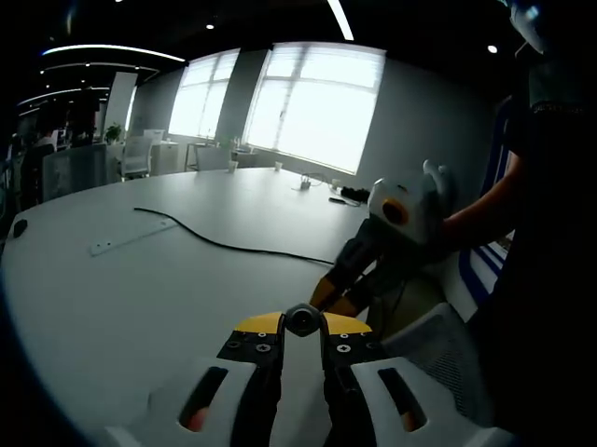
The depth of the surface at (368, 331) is 8.3 cm.
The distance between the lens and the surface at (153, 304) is 25.9 cm.
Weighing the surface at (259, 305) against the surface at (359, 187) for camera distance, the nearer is the surface at (259, 305).
